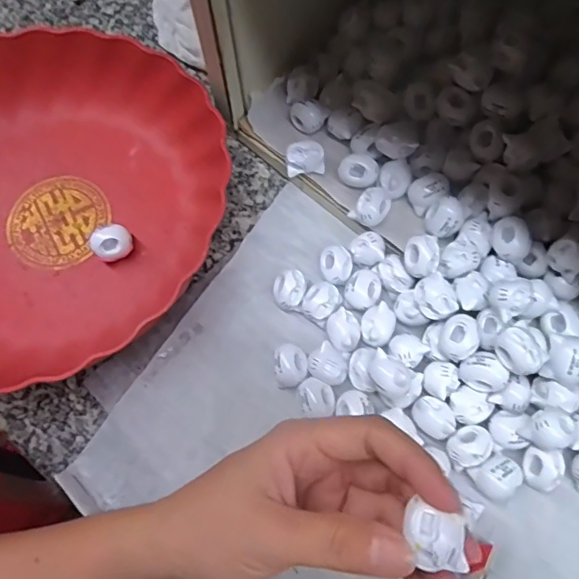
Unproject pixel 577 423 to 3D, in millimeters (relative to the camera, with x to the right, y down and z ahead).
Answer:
(156, 73, 275)

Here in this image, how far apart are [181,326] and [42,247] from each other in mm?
117

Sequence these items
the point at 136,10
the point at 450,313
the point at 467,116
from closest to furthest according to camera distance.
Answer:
1. the point at 450,313
2. the point at 467,116
3. the point at 136,10

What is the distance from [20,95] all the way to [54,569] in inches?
13.06

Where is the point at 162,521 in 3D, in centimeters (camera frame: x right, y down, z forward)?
(-5.0, 9.2, 20.1)

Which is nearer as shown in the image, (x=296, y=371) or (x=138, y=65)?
(x=296, y=371)

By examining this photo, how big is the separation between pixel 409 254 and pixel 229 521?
183 mm

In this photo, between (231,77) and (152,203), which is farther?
(152,203)

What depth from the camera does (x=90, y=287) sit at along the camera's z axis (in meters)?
0.337

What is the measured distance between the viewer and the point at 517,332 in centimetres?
27.0

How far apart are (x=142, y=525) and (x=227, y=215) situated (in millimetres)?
210

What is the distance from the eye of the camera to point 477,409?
0.285 m

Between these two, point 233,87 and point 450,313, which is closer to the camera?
point 450,313

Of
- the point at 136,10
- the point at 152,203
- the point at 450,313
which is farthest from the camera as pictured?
the point at 136,10

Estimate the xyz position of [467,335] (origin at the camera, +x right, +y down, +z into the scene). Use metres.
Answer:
(0.098, 0.025, 0.279)

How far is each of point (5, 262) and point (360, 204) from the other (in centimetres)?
24.4

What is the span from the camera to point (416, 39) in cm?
34.7

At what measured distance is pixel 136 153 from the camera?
0.375m

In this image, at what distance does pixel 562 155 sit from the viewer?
32.1 centimetres

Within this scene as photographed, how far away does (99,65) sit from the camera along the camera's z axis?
0.365 meters

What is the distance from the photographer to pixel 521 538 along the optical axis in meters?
0.278

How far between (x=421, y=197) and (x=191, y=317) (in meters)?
0.164

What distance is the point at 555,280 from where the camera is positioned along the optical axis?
0.301m
